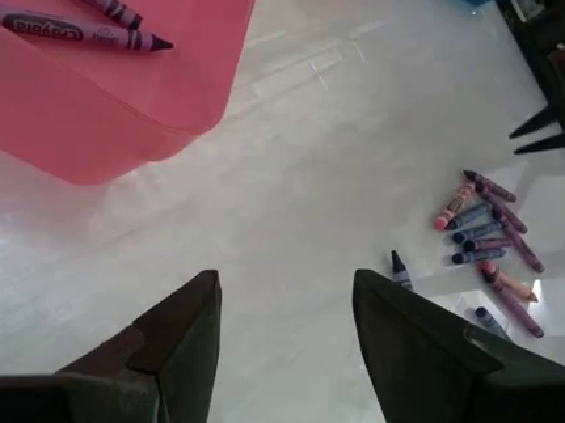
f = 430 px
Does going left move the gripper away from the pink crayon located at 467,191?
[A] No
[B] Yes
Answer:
B
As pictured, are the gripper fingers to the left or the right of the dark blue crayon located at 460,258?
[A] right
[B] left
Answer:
B
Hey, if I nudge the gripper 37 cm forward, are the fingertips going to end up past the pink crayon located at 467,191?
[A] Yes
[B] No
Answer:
A
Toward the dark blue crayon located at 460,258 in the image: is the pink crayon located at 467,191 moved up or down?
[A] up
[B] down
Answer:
B
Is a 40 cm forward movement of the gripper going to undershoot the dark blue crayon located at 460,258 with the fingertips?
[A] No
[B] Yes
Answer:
A
